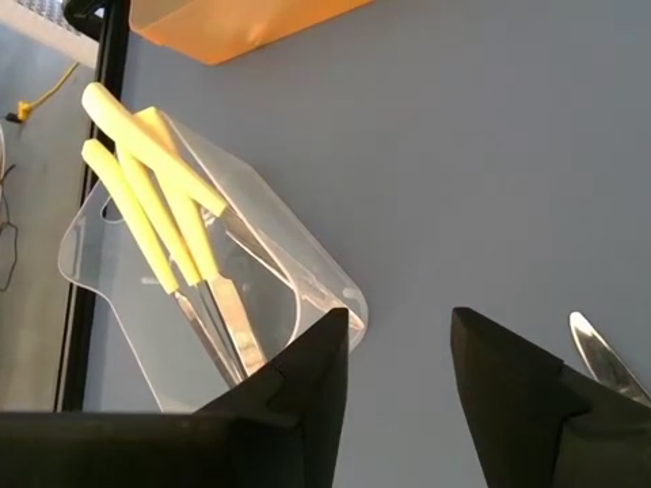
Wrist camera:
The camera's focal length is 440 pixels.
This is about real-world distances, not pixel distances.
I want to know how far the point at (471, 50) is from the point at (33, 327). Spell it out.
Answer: Two hundred forty-five centimetres.
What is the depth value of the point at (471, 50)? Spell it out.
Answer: Twenty-six centimetres.
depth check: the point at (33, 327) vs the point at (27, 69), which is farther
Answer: The point at (27, 69).
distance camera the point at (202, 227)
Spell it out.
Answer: Twenty-seven centimetres.
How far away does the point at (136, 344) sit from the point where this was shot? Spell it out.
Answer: Thirty centimetres.
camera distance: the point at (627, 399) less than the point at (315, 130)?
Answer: Yep.
